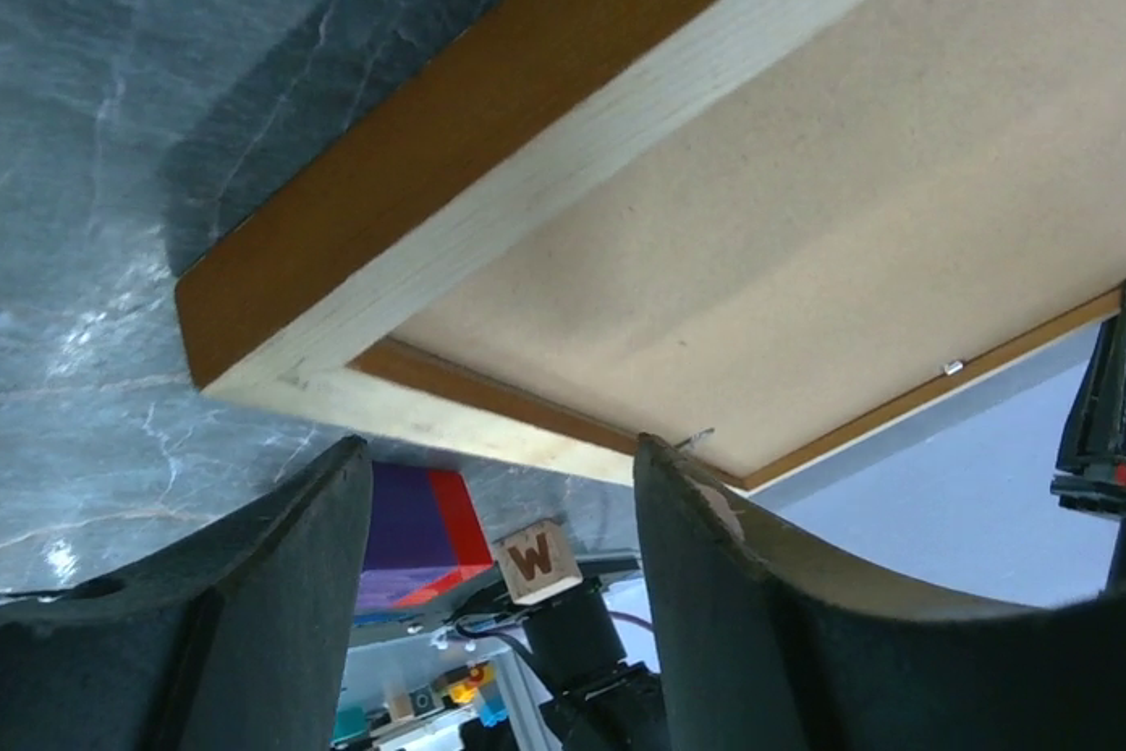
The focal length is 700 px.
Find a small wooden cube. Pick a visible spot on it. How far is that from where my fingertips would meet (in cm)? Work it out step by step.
Where the fingertips would meet: pixel (498, 452), depth ~ 14.9 cm
Small wooden cube: pixel (537, 560), depth ~ 33.9 cm
Forward = object depth - fingertip depth = 33.9 - 14.9 = 19.0 cm
Right of the fingertips ~ 1.6 cm
Down from the fingertips ~ 7.6 cm
Total distance = sqrt(forward**2 + right**2 + down**2) = sqrt(19.0**2 + 1.6**2 + 7.6**2) = 20.5 cm
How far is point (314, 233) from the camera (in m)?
0.093
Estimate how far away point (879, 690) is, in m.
0.052
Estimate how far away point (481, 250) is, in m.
0.092
